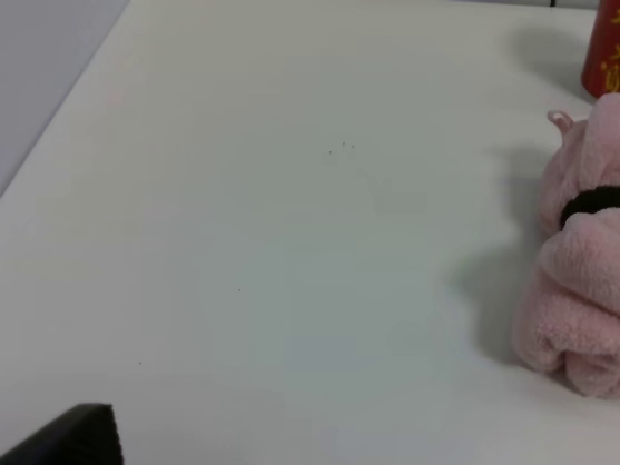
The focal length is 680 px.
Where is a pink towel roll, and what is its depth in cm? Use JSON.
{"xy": [613, 257], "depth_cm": 33.0}
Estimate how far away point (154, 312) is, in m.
0.430
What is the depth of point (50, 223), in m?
0.481
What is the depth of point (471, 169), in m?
0.504
